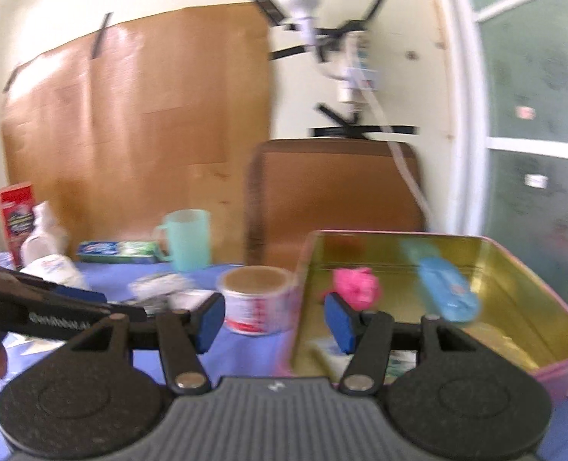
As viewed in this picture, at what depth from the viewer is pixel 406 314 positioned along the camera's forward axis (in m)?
0.326

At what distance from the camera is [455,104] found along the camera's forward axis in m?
0.511

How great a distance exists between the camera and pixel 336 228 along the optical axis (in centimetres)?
54.5

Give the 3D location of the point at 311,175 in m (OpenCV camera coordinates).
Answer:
(0.051, -0.103, 0.529)

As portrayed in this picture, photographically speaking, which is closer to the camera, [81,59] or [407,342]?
[407,342]

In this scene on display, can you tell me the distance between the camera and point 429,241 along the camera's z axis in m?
0.414

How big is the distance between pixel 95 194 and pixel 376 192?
0.619 m

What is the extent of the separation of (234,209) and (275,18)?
0.418 m

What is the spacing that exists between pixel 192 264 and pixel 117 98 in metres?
0.397

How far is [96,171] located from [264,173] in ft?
1.279

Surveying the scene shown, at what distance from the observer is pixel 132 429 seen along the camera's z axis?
0.121ft

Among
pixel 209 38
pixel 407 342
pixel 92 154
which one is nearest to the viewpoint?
pixel 407 342

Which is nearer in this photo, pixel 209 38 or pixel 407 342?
pixel 407 342

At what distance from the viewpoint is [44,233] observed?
1.383 feet

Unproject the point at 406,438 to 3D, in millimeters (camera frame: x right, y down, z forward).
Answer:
(23, 38, 38)

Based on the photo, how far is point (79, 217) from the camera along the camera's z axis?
22.18 inches

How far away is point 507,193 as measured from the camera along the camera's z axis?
40.6cm
